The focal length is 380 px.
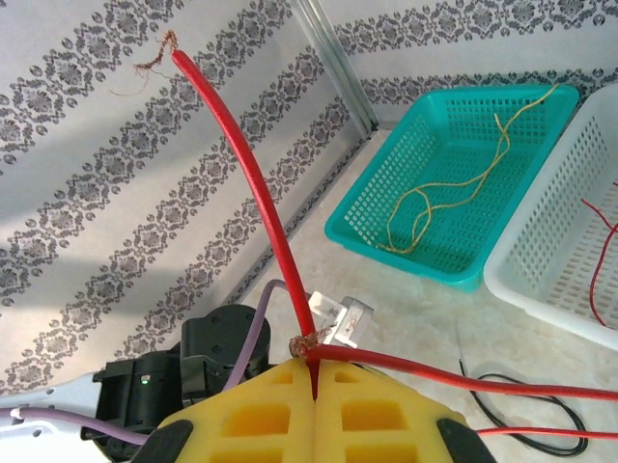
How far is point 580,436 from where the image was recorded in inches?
15.19

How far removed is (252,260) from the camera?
867 mm

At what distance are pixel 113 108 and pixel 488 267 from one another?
1.968ft

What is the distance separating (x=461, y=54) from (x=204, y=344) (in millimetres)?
637

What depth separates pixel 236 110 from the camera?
741 mm

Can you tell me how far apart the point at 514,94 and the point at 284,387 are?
65.2cm

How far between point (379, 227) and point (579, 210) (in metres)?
0.294

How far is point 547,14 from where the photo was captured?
514mm

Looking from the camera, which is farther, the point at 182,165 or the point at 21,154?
the point at 182,165

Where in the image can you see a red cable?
(267, 214)

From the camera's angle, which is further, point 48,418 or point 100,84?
point 100,84

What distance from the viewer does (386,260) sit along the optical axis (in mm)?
522

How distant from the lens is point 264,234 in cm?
86.7

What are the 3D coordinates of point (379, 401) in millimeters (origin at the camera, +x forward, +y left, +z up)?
(71, -13, -31)

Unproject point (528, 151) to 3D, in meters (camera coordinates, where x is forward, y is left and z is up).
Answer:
(0.618, -0.360, 0.137)

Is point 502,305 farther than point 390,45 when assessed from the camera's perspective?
No

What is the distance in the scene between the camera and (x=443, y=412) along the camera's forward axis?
0.066 m

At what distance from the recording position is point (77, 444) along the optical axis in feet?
0.958
